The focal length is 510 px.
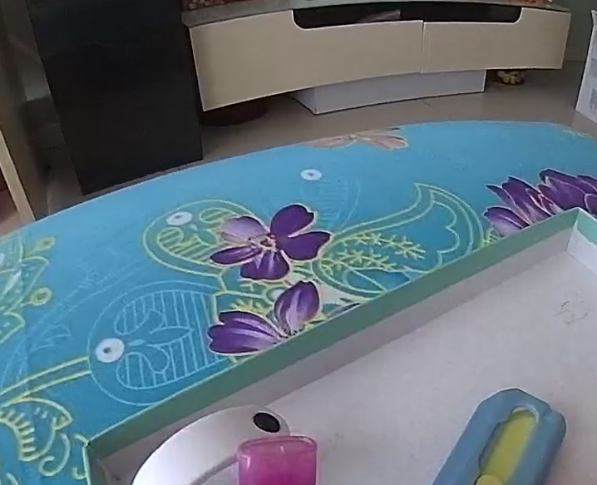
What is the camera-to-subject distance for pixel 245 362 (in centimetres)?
19.9

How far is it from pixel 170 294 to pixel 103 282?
4.3 cm

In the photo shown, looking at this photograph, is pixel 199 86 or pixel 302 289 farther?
pixel 199 86

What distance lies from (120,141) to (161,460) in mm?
1140

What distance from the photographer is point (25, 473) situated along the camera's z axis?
18.9cm

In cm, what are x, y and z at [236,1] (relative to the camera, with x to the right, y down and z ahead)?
(-15.6, -67.9, 130.0)

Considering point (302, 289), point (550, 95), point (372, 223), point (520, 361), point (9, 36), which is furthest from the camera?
point (550, 95)

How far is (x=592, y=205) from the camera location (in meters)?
0.326

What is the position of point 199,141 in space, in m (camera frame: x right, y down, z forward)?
(-0.241, -0.263, 1.262)

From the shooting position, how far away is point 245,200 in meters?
0.329

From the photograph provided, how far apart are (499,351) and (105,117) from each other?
1.109 m

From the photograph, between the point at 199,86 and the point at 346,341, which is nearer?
the point at 346,341

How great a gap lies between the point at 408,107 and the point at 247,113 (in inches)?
19.43

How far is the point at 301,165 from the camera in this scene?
1.170 feet

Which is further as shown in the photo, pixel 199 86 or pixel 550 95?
pixel 550 95

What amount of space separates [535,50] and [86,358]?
1.798 m

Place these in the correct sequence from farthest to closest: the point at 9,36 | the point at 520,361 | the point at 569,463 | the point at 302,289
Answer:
the point at 9,36 → the point at 302,289 → the point at 520,361 → the point at 569,463

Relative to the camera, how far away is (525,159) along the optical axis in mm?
373

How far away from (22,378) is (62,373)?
2.3 centimetres

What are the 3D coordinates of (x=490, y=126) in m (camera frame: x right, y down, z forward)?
(0.164, -0.107, 0.418)

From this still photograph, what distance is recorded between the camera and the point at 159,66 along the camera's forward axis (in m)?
1.123

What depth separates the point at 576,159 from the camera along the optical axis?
15.19 inches

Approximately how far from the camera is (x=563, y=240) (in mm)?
281
